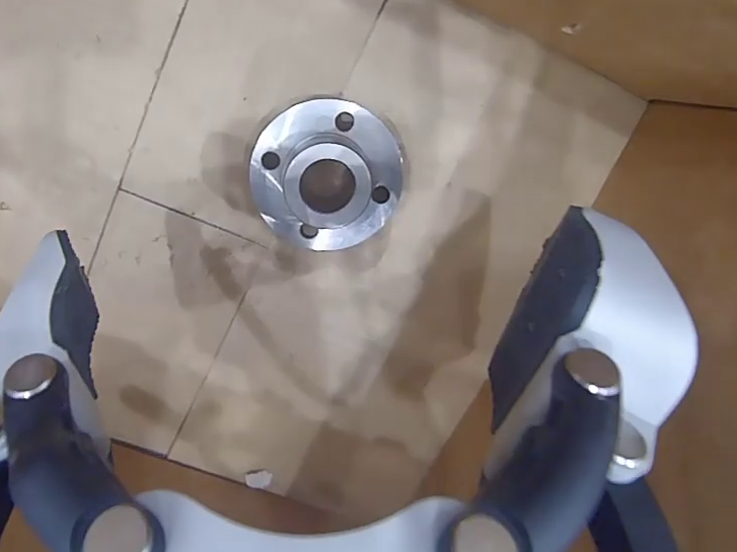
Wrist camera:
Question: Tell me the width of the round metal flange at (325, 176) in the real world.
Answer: 5.3cm

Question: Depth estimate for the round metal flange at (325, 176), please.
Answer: 16.8cm

